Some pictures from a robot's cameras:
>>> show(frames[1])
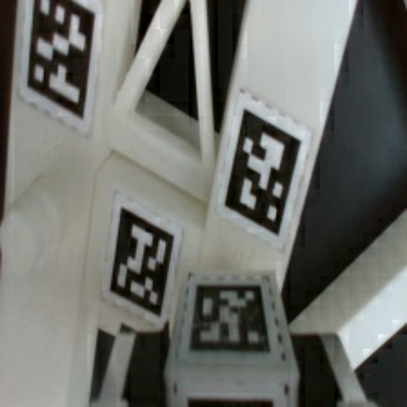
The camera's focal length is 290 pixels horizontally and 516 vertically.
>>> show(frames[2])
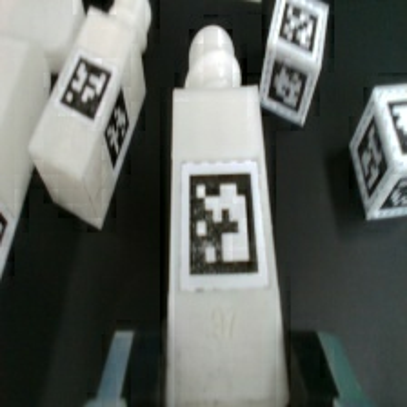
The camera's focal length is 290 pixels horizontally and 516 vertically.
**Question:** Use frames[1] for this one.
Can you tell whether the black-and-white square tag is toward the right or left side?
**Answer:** Right.

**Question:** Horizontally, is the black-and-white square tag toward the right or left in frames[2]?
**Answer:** Left.

